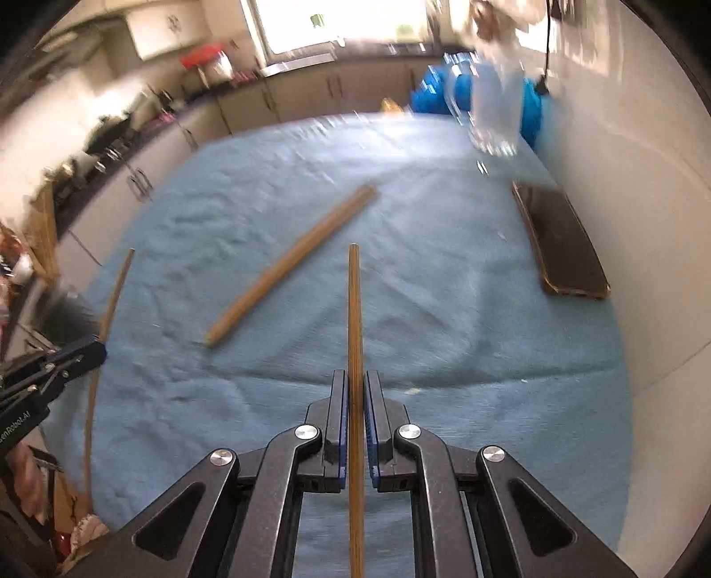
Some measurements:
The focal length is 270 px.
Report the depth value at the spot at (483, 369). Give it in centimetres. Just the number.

16.7

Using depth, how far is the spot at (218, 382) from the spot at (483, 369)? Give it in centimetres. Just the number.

19.5

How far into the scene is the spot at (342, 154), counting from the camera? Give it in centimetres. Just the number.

35.4

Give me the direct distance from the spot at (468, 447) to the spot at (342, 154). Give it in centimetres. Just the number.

38.4

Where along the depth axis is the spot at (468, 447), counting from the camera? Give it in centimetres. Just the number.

14.0

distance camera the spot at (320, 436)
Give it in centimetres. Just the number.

7.7

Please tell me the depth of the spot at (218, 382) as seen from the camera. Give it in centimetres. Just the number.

19.0

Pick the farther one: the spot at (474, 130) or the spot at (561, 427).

spot at (474, 130)

